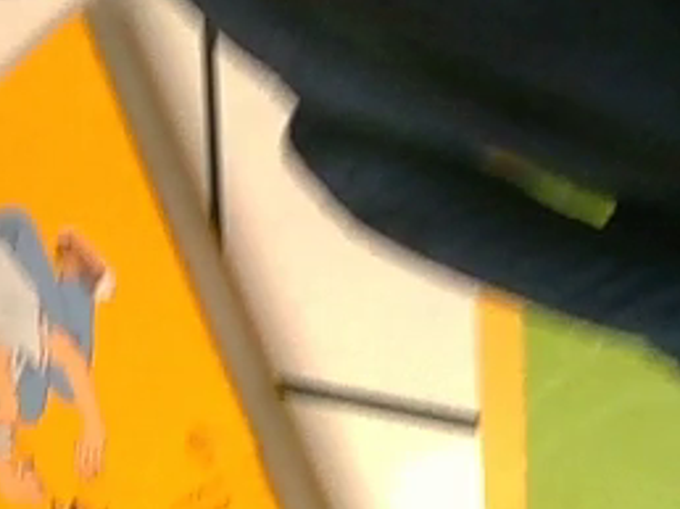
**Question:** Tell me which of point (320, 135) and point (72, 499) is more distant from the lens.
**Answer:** point (72, 499)

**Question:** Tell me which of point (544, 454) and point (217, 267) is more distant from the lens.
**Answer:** point (217, 267)

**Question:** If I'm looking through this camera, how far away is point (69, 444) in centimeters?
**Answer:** 27.4 cm

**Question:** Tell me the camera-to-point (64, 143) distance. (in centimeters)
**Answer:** 25.3 cm

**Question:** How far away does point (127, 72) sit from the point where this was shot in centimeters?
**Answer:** 25.0 cm

